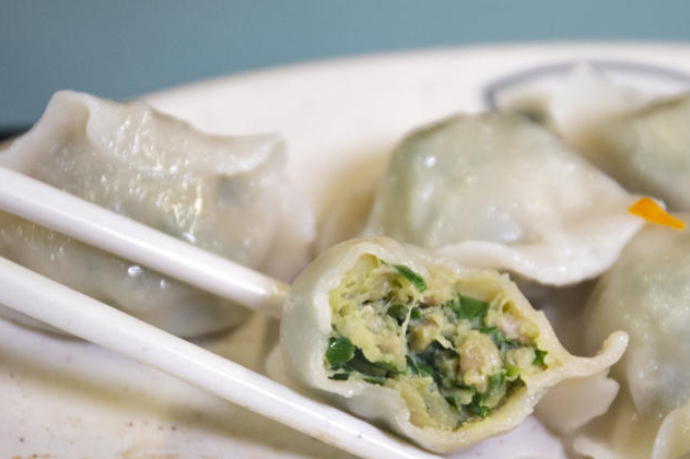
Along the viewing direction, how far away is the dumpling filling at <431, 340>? about 8.6 in
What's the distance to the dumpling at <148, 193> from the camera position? about 9.3 in
